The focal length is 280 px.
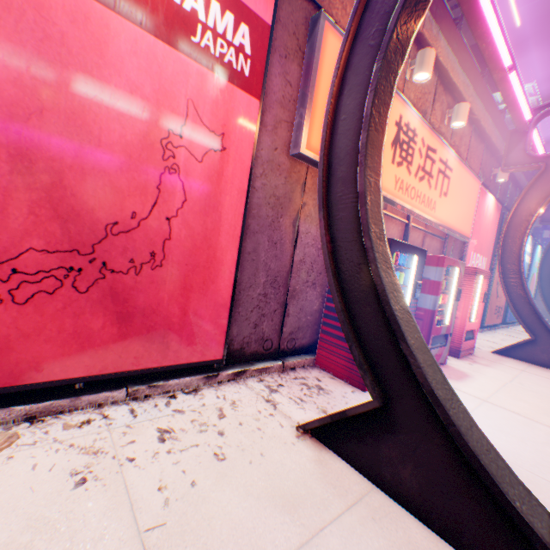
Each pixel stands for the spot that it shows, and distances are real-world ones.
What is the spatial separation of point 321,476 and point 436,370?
1151 mm

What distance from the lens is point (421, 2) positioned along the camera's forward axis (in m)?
2.18

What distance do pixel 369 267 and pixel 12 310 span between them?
268 centimetres

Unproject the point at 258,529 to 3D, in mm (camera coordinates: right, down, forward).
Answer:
(-96, 1463, 1579)

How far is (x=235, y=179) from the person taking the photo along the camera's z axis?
9.84 feet

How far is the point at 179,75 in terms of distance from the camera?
2494 mm

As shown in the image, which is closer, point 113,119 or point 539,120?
point 113,119

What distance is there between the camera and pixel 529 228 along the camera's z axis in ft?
22.5

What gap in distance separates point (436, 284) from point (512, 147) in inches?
216

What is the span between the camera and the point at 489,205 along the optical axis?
8852mm

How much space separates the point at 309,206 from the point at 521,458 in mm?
3612

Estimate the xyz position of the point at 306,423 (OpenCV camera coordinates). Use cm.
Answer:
(29, 135, 250)

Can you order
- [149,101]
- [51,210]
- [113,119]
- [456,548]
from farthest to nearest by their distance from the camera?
[149,101], [113,119], [51,210], [456,548]

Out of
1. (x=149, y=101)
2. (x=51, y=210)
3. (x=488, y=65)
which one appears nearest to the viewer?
(x=51, y=210)

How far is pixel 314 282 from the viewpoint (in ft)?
14.0

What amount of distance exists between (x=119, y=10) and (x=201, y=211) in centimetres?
164

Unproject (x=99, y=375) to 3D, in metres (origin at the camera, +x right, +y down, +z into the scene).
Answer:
(-1.55, 0.89, 2.43)

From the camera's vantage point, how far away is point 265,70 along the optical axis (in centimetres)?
309

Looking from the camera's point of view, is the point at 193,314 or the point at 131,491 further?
the point at 193,314

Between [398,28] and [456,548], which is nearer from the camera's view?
[456,548]

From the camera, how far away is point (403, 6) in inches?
83.4

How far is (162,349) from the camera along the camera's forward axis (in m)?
2.76

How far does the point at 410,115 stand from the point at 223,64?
3.61 meters
